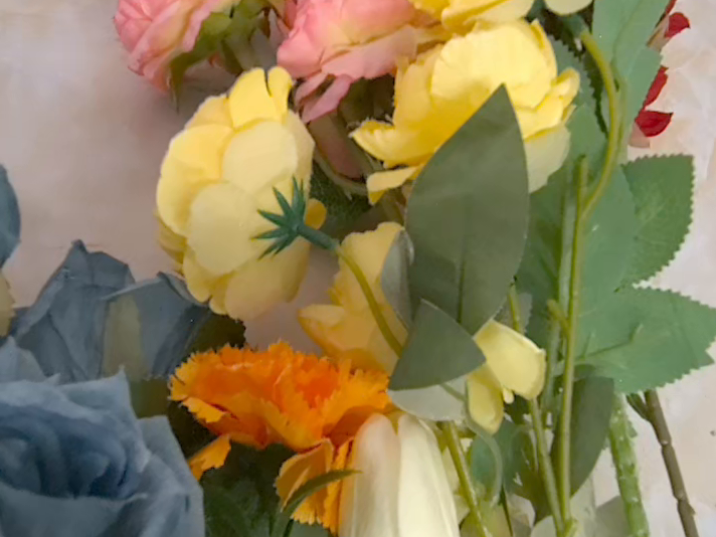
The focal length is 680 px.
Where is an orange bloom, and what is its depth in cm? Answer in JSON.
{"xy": [280, 394], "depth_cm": 16.8}
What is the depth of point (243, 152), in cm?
16.6
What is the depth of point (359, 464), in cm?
17.4
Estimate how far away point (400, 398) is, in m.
0.153
